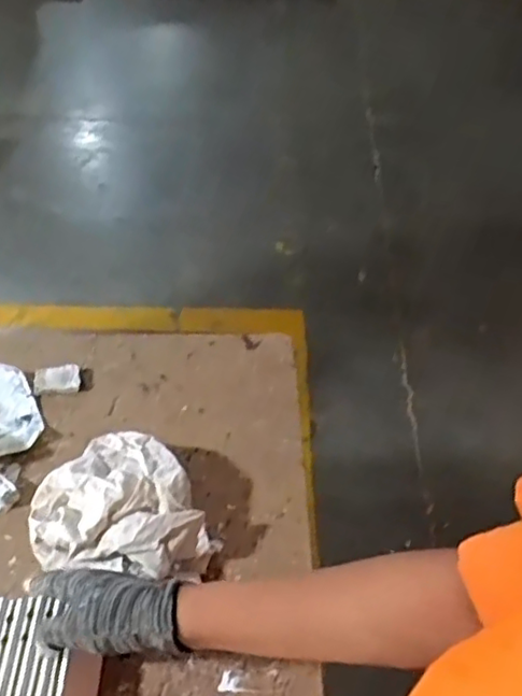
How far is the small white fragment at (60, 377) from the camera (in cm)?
79.9
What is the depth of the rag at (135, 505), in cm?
66.9
